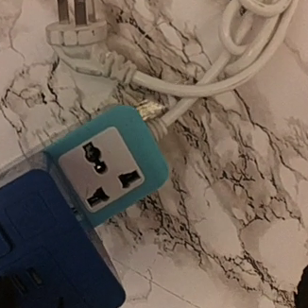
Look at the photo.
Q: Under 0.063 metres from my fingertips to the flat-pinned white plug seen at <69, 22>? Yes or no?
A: No
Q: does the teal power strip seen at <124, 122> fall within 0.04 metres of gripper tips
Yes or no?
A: No
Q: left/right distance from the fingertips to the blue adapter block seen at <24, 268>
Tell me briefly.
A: Estimate: 0.042 metres to the left.
